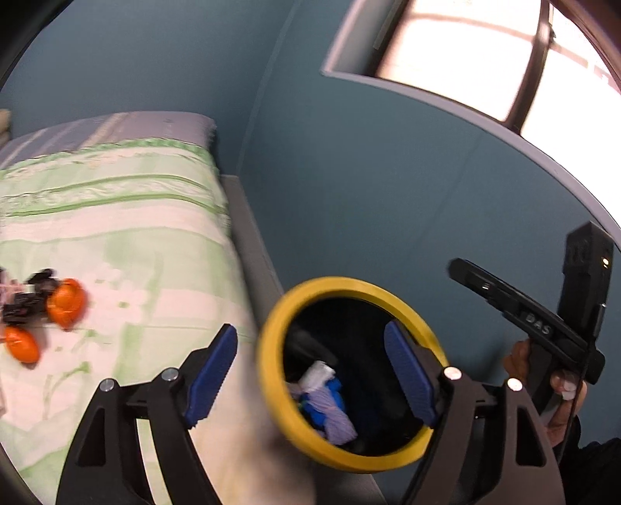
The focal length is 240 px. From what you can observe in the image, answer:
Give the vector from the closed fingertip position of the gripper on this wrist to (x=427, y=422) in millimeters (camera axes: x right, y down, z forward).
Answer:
(39, 18, -71)

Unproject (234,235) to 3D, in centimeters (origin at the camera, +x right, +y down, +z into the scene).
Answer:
(-39.6, -14.7, 118.7)

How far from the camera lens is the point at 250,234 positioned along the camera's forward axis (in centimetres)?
123.0

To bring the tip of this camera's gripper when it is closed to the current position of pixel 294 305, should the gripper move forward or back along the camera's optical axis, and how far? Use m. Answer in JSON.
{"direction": "forward", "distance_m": 0.152}

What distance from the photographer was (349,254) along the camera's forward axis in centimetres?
63.7

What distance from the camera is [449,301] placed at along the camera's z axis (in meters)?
0.388

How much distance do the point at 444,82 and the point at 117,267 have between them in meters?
0.883

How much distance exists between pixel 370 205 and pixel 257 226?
834mm

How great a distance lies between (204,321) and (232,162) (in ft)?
5.311

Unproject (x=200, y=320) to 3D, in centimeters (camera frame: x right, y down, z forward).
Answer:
(-12.7, 6.5, 24.9)

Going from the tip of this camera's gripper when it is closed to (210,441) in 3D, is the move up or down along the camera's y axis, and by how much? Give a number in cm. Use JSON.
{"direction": "down", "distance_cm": 12.8}

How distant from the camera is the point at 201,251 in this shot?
33.2cm

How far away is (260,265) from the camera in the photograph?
109.1cm

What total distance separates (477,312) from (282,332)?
333 millimetres

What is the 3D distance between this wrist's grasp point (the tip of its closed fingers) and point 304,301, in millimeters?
166

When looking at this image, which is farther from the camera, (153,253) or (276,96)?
(276,96)

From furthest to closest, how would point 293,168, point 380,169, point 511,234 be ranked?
point 293,168 → point 380,169 → point 511,234

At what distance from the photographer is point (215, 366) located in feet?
0.274

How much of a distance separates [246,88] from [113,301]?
1.571m

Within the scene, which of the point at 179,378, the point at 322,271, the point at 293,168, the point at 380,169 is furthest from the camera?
the point at 293,168

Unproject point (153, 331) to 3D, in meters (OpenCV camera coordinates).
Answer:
(-0.169, 0.073, 0.209)

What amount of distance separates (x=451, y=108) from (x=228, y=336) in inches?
20.06

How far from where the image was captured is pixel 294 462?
0.592ft

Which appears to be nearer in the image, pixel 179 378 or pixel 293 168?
pixel 179 378

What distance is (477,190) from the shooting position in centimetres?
32.4

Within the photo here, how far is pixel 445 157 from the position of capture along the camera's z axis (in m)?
0.370

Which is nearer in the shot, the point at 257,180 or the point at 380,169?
the point at 380,169
